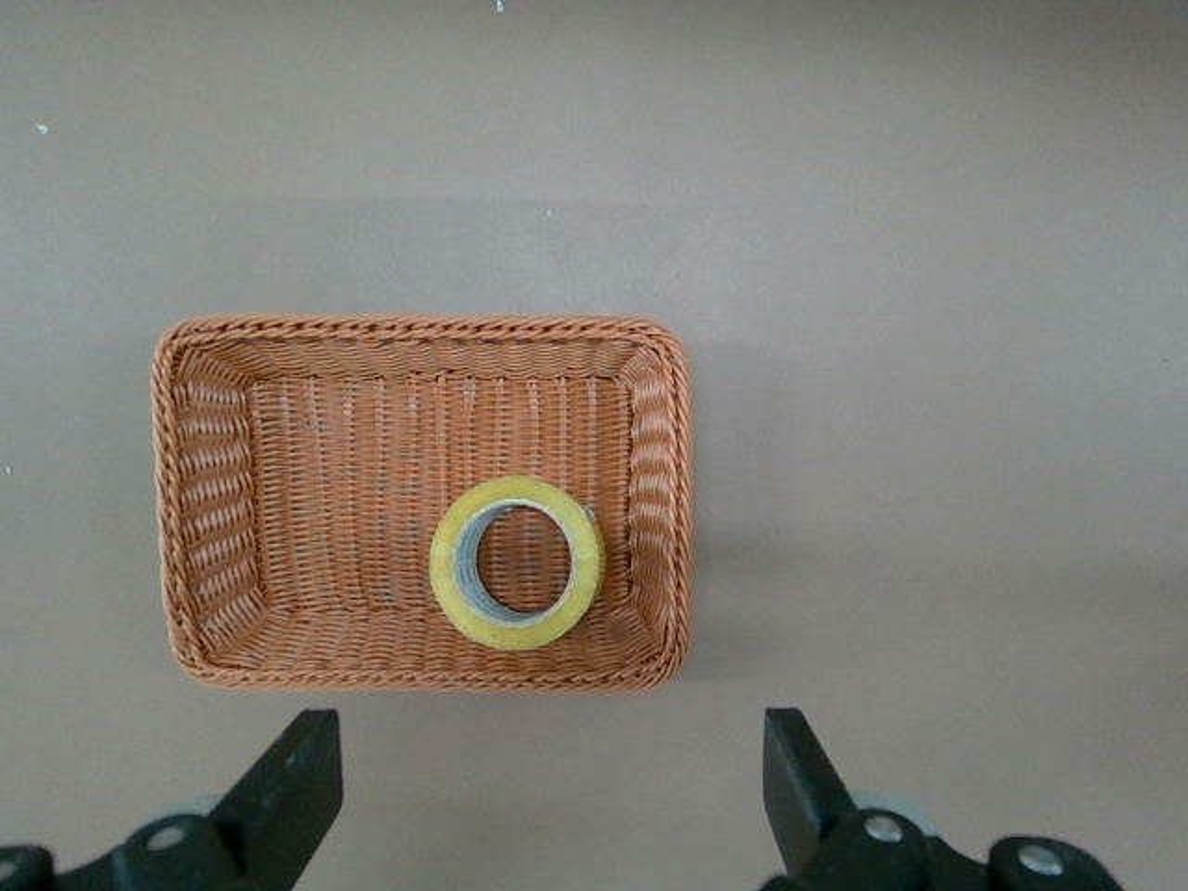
| the tape at pixel x=476, y=613 distance to camera | 46 centimetres |
| the brown basket at pixel x=320, y=437 / the tape at pixel x=476, y=613 distance | 17 centimetres |
| the brown basket at pixel x=320, y=437 major axis length | 34 centimetres |
